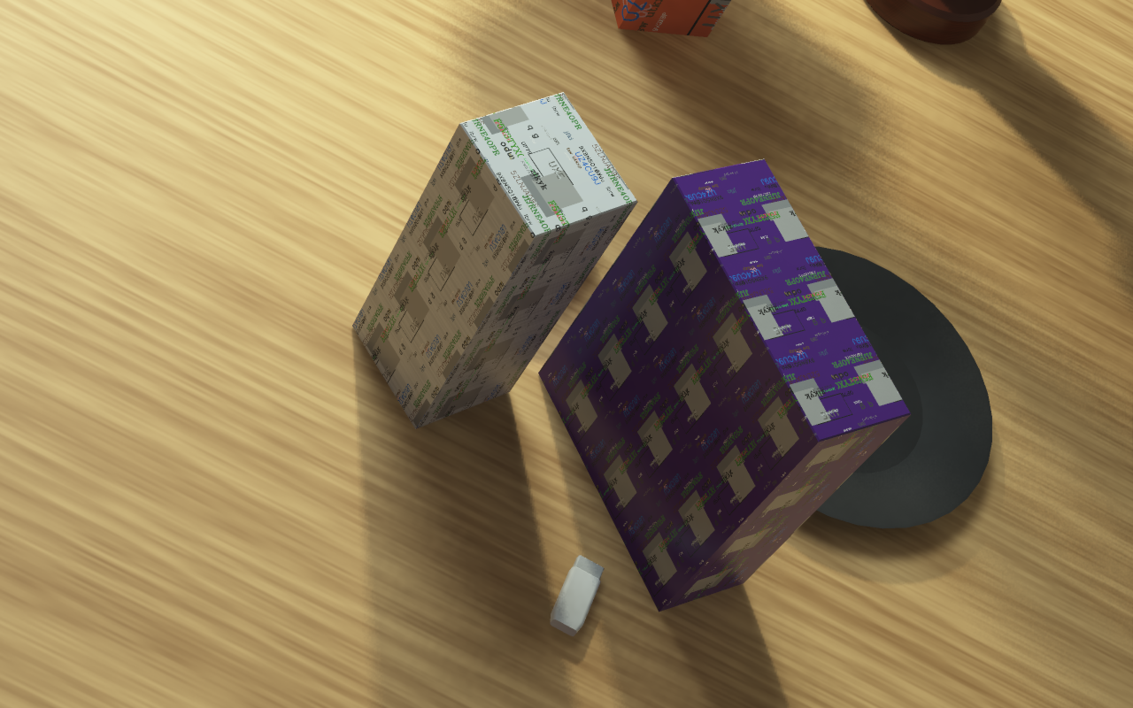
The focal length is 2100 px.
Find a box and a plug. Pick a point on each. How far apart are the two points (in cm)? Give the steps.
Box: at (491, 257), depth ≈ 111.6 cm
Plug: at (576, 596), depth ≈ 120.8 cm
Gap across the image ≈ 19.6 cm
Depth gap = 120.8 − 111.6 = 9.2 cm
Straight-line distance = √(gap across the image² + depth gap²) = √(19.6² + 9.2²) = 21.7 cm
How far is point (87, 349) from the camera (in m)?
1.187
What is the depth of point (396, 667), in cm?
115.3
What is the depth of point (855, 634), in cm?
127.7
